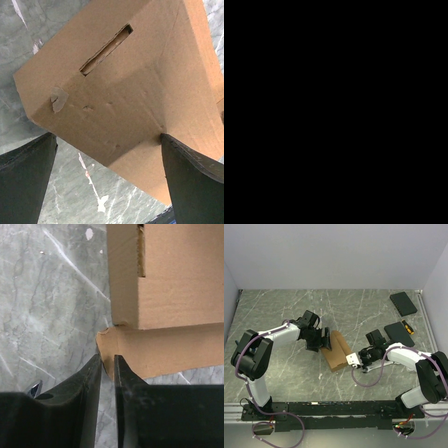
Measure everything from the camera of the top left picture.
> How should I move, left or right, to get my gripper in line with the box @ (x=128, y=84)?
right
